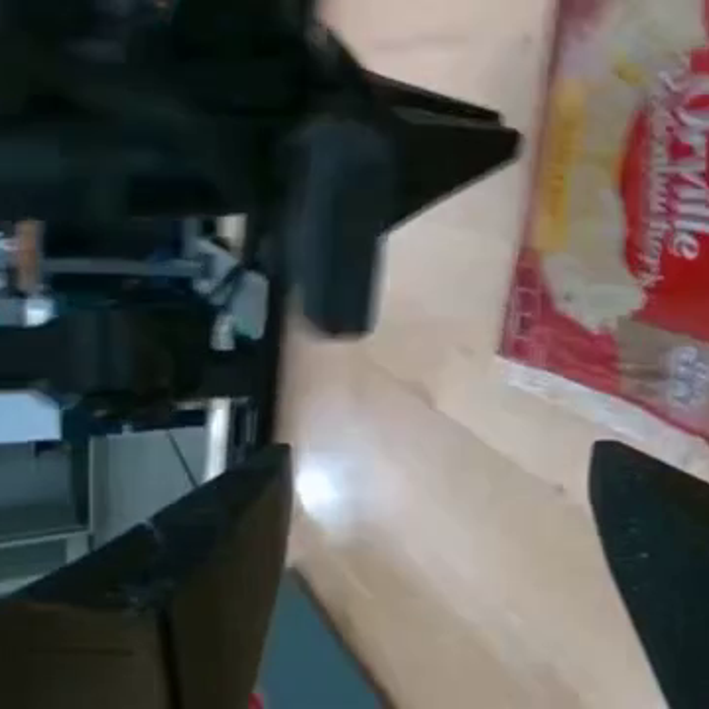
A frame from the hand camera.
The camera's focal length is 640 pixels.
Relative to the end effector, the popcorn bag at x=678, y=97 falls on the right.
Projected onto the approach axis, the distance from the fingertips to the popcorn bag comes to one hundred twenty-five millimetres.
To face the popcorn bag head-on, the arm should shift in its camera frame up.
